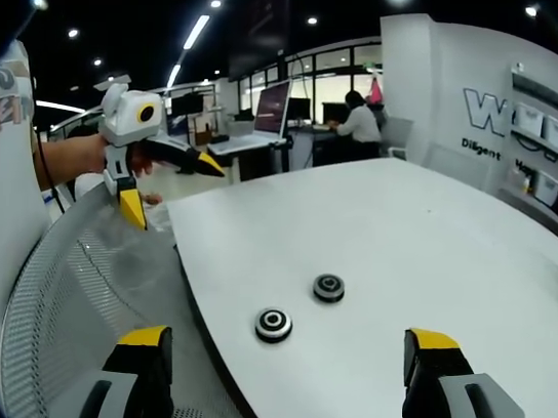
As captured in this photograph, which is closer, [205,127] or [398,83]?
[398,83]

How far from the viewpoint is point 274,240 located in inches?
15.84

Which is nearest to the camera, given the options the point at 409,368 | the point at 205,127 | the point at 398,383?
the point at 409,368

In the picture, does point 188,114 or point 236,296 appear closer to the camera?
point 236,296

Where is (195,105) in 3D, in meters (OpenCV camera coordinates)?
(-1.370, -1.715, 3.081)

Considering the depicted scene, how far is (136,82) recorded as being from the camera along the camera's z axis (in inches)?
135.08

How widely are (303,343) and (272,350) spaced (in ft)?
0.12

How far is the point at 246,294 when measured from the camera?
0.925ft

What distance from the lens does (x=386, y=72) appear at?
1969mm

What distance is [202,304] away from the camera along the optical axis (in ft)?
0.86

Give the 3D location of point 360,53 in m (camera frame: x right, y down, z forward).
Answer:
(1.261, -2.542, 2.664)

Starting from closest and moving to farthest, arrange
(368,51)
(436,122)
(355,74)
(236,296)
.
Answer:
1. (236,296)
2. (436,122)
3. (368,51)
4. (355,74)

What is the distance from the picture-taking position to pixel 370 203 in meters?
0.55

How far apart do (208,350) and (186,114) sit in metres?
3.61

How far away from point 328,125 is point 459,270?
7.366ft

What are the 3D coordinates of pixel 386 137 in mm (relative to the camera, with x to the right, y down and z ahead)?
(1216, -841, 2190)

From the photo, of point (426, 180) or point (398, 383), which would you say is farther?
point (426, 180)

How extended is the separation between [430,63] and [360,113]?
1103 millimetres

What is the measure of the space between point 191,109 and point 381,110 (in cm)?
279.5

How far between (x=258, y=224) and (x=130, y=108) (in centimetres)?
33.4

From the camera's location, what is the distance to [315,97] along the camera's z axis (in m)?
3.75

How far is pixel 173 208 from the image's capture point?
54.6 centimetres

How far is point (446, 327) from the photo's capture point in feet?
0.64
